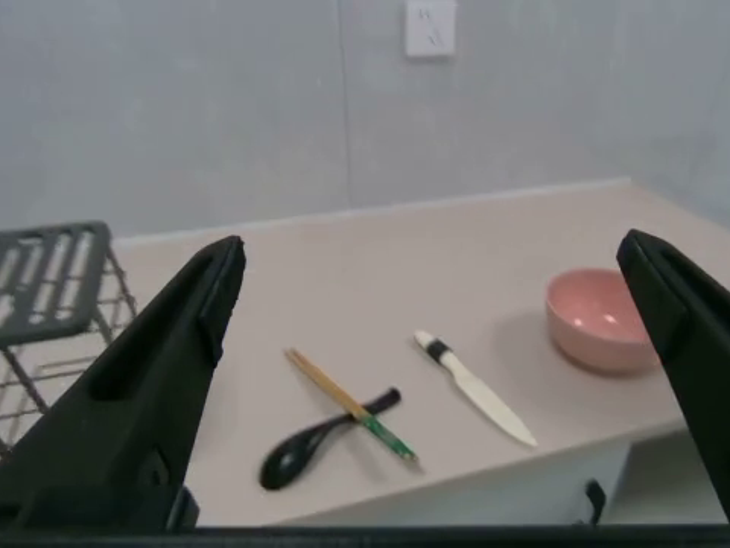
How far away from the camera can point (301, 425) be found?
520mm

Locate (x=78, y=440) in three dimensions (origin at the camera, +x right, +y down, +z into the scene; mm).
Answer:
(-41, 24, 74)

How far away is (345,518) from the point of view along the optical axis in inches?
17.27

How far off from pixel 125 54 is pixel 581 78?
78.4cm

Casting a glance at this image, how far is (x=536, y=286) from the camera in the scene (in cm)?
71.8

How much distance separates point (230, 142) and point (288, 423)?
1.698ft

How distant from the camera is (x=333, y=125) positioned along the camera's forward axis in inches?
34.38

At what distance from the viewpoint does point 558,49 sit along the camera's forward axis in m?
0.890

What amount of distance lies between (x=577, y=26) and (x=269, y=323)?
0.750 meters

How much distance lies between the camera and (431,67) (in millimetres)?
857

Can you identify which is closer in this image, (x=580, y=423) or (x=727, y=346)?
(x=727, y=346)

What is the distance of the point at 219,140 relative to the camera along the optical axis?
0.845m

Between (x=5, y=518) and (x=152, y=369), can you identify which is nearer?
(x=5, y=518)

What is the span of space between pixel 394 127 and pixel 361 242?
8.74 inches

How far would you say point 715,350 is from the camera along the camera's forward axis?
0.286 feet

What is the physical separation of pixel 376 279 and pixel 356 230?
0.566ft

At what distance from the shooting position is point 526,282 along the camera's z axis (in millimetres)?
727

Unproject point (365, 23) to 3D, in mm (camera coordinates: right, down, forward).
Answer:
(2, -398, 796)

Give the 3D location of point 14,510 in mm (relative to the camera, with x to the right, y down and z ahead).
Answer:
(-45, 30, 66)

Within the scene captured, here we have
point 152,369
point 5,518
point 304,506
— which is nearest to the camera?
point 5,518

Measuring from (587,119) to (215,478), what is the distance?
0.928 m

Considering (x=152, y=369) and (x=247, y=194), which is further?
(x=247, y=194)

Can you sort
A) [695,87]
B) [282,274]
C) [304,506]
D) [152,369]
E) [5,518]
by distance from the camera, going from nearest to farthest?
[5,518] → [152,369] → [304,506] → [282,274] → [695,87]
